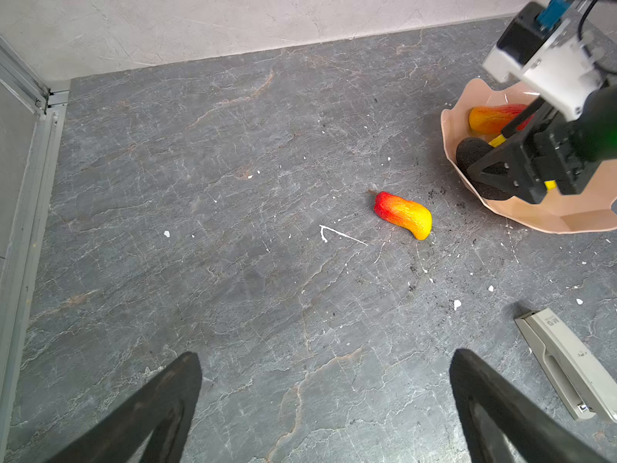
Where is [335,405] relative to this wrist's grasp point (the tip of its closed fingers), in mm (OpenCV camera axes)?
(23, 122, 180)

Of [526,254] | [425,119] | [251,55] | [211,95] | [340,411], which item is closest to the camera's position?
[340,411]

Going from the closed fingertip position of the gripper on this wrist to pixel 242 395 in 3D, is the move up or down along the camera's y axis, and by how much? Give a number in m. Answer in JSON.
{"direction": "down", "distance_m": 0.112}

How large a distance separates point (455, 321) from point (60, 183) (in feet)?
1.854

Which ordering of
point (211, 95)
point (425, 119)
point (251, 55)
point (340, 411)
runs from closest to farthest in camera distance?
point (340, 411), point (425, 119), point (211, 95), point (251, 55)

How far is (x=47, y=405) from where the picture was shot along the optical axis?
288 mm

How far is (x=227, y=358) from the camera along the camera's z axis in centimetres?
29.7

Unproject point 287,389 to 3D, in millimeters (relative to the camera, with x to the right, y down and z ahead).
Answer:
(-22, 156, 283)

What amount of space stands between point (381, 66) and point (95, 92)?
1.708 ft

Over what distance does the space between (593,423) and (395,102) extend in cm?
47.6

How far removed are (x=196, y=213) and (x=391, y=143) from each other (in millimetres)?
315

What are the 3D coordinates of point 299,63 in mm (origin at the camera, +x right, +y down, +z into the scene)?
(-16, -307, 499)

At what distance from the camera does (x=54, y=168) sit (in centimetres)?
41.0

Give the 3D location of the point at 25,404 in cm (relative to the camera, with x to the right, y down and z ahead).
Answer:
(-28.5, 16.3, 28.9)

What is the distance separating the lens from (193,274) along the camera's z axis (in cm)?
33.5

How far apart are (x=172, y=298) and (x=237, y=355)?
10.2 centimetres

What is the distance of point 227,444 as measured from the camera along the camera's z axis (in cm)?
26.8

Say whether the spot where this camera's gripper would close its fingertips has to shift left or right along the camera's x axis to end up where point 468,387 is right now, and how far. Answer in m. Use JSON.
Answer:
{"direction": "right", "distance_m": 0.045}

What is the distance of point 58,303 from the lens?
0.327m

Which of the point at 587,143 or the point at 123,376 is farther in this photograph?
the point at 123,376

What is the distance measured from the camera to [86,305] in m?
0.325

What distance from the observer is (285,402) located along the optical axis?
0.913 ft

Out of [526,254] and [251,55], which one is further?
[251,55]

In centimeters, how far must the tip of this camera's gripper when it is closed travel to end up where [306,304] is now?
22.4

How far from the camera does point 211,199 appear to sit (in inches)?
14.85

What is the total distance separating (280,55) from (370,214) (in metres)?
0.366

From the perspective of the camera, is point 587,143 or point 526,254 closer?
point 587,143
